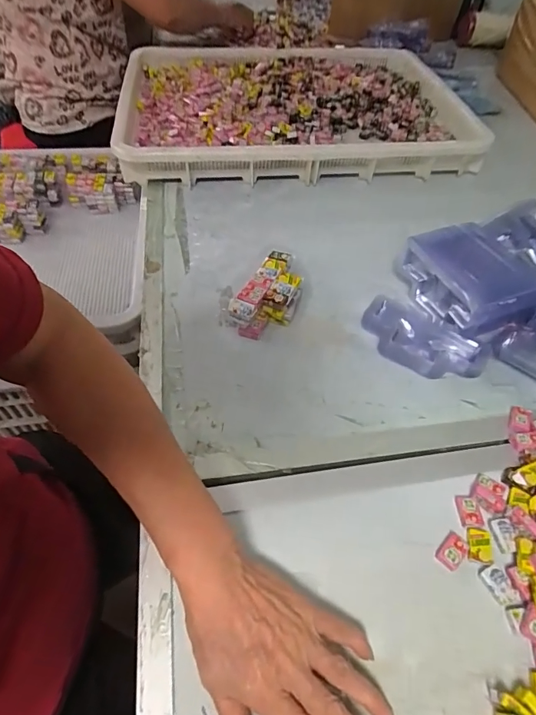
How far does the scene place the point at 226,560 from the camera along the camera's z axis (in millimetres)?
301

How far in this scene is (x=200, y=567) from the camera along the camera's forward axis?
29.3 cm

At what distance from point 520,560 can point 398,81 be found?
0.931 metres

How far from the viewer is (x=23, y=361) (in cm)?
30.1

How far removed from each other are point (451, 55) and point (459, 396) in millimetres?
1003

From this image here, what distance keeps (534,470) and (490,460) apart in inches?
1.43

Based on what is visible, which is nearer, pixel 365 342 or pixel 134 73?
pixel 365 342

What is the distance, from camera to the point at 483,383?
1.535 ft

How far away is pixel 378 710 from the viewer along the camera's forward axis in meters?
0.291

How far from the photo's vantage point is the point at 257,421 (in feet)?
1.428

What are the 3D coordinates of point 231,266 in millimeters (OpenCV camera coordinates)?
(-50, -125, 590)

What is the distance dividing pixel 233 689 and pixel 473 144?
0.806 m

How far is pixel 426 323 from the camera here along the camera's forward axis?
0.512m

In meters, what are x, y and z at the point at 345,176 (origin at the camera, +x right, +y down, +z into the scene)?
(0.134, -0.311, 0.739)

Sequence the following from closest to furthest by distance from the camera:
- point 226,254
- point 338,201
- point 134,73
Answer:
point 226,254 < point 338,201 < point 134,73

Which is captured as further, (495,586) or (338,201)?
(338,201)

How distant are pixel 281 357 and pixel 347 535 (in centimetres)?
20.3

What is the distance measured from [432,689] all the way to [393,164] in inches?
27.76

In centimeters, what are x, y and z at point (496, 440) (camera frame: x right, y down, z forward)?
(22.7, 8.3, 42.6)

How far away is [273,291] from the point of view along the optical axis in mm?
485

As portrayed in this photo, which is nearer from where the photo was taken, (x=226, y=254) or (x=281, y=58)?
(x=226, y=254)

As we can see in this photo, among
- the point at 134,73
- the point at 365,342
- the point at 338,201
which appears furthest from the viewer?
the point at 134,73

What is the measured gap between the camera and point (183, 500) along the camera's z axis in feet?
1.012
